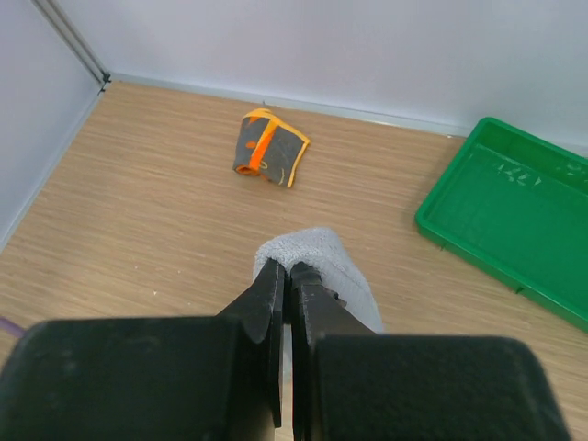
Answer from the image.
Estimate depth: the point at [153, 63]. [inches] 31.3 inches.
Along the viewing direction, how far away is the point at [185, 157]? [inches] 28.5 inches.
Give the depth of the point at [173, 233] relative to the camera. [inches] 25.8 inches.
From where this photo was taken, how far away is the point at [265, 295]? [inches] 3.9 inches.
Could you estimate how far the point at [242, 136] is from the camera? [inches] 26.4 inches.
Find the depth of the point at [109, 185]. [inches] 28.2 inches.
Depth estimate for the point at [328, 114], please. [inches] 28.8 inches.
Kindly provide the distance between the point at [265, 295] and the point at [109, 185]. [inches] 28.5 inches.
